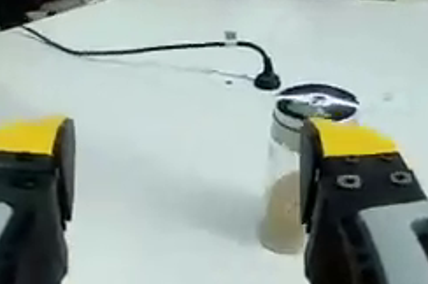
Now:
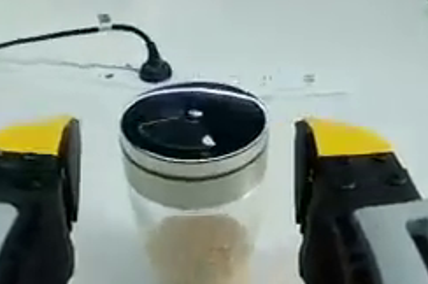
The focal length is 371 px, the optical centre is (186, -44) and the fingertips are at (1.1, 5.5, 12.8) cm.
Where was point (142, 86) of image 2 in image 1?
[260, 92]
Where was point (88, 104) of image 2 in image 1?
[215, 103]
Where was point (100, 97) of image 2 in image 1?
[225, 99]
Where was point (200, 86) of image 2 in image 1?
[324, 88]
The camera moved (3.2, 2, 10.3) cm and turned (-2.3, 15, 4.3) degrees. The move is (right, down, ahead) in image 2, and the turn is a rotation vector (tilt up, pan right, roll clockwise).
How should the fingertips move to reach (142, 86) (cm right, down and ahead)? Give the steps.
Same point in image 1: (260, 92)
Lens distortion: too large to triangulate
Depth ~ 37.6 cm
Right of the camera ~ -4.7 cm
Down from the camera ~ 13.9 cm
From the fingertips = (right, down, depth) - fingertips = (-4.7, 13.9, 37.6) - (1.1, 5.5, 12.8) = (-5.8, 8.4, 24.8) cm
Between the fingers? no
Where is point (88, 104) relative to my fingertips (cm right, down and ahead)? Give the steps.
Same point in image 1: (215, 103)
Lens distortion: too large to triangulate
Depth ~ 34.0 cm
Right of the camera ~ -9.8 cm
Down from the camera ~ 14.8 cm
From the fingertips = (right, down, depth) - fingertips = (-9.8, 14.8, 34.0) - (1.1, 5.5, 12.8) = (-10.9, 9.3, 21.2) cm
Between the fingers? no
